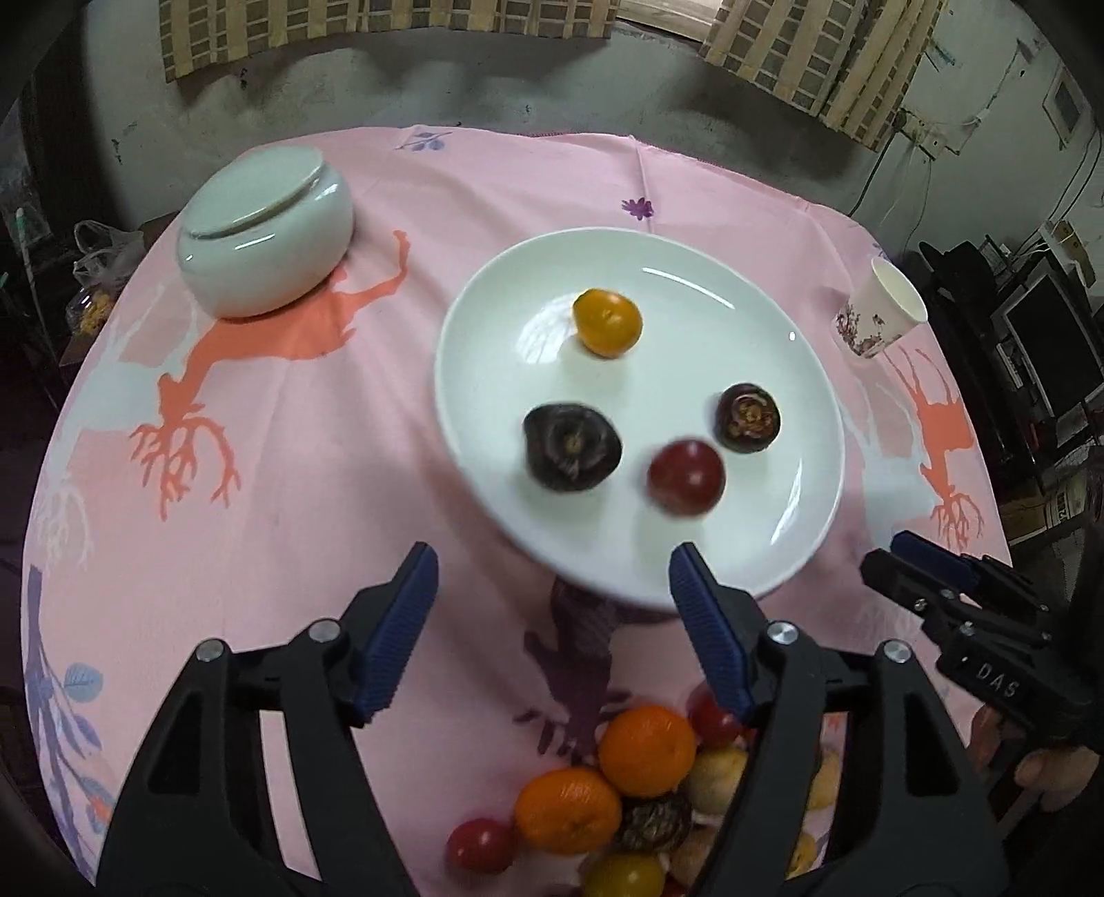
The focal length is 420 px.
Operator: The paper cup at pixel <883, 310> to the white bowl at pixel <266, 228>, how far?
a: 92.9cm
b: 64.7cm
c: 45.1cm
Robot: c
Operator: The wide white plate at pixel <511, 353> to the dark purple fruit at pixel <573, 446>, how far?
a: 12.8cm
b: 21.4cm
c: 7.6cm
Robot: c
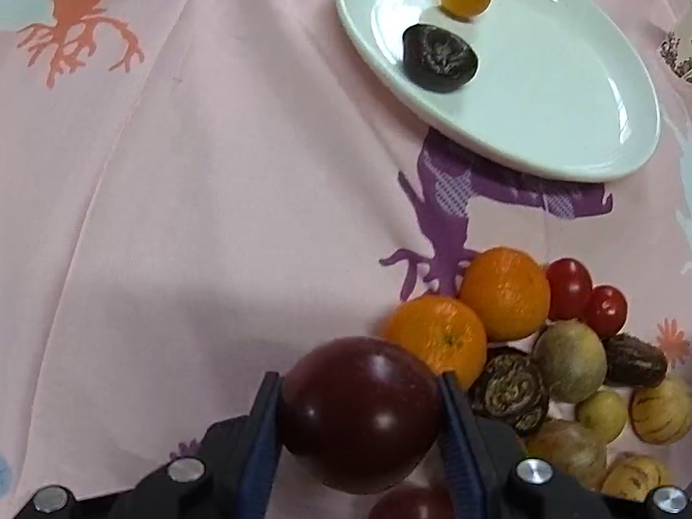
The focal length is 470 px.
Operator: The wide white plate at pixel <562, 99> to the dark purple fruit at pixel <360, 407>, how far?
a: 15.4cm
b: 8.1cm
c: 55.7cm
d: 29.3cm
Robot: d
